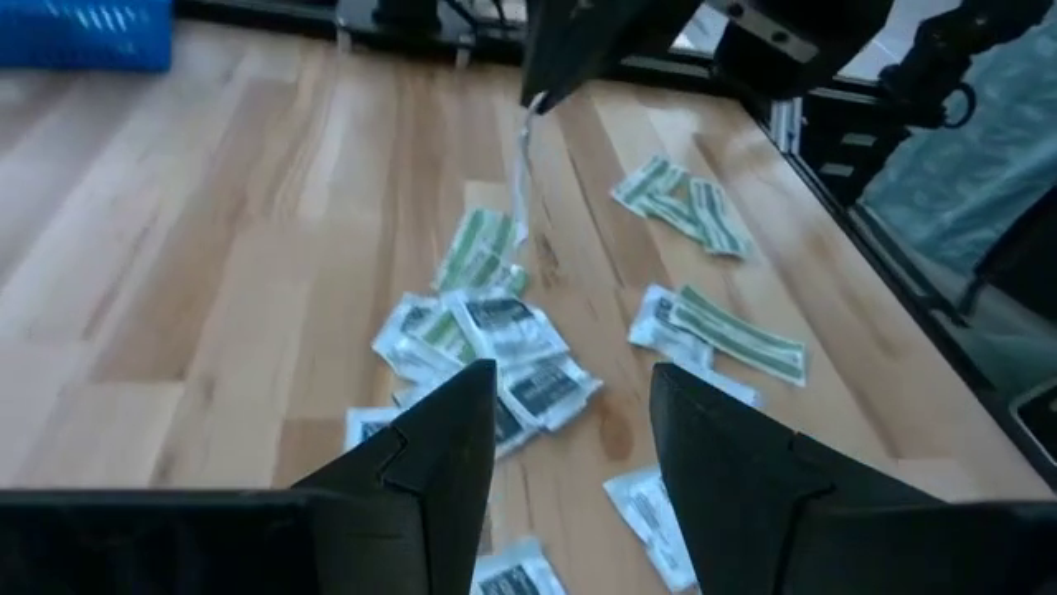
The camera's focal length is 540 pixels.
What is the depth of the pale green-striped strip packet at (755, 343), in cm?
32.6
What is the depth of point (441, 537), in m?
0.063
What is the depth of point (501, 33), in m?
0.512
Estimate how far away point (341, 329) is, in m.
0.273
